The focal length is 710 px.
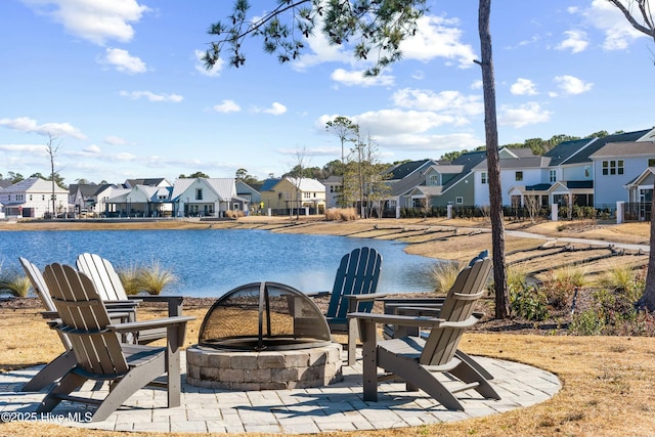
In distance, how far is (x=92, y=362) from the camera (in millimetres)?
4859

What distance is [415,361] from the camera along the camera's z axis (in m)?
5.06

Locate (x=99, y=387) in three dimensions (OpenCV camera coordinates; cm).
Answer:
(-181, 134, 564)

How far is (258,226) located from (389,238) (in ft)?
66.8

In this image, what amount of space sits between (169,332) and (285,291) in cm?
116

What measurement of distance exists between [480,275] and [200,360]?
234 cm

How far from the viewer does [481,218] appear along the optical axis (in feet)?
159

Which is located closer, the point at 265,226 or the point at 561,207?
the point at 561,207

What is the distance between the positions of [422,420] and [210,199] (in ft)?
242

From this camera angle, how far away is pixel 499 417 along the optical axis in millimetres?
4742

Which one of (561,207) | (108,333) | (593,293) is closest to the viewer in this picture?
(108,333)

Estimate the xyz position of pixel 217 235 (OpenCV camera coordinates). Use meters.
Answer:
(-7.64, 1.21, 49.38)

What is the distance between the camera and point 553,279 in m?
12.5

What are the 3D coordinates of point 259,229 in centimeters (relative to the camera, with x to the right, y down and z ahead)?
(-556, 92, 5809)

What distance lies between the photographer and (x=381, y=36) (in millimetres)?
11484

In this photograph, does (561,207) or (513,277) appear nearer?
(513,277)

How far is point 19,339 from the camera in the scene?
28.4 feet

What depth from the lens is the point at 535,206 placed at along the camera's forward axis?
44844mm

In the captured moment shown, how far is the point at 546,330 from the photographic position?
9.83m

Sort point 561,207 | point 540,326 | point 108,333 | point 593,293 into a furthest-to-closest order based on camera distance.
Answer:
point 561,207, point 593,293, point 540,326, point 108,333

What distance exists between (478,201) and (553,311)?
46.5 metres

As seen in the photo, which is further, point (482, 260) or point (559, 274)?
point (559, 274)

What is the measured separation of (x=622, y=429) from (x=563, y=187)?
151 ft
